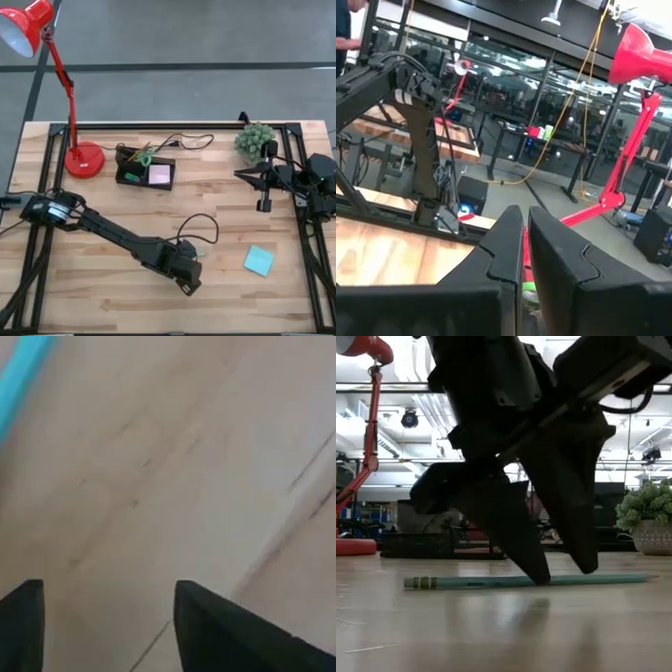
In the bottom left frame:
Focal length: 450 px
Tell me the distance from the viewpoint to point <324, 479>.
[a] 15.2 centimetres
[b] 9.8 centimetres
a
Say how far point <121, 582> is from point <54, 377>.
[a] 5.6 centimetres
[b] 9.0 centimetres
a
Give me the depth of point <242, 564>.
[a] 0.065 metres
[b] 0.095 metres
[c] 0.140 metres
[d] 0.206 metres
c
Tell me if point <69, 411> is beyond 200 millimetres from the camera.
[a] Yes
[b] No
b
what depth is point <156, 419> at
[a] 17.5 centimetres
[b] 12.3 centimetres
b
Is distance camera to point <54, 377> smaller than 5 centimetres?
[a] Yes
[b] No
b
